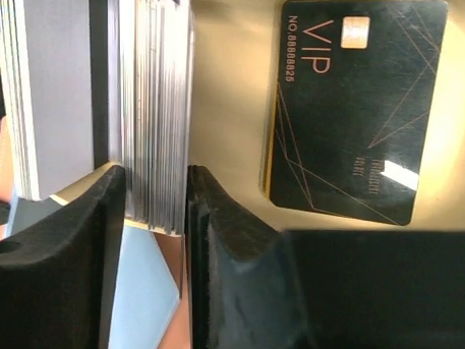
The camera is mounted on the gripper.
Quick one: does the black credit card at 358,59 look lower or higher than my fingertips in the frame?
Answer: higher
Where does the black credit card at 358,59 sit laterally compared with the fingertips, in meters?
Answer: right 0.075 meters
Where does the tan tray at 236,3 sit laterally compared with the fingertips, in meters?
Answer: right 0.033 meters
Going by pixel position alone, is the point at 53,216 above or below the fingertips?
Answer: below
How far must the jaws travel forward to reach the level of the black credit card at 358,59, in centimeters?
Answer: 2.8 centimeters
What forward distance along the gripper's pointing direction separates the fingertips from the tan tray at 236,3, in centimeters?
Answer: 6.0 centimeters
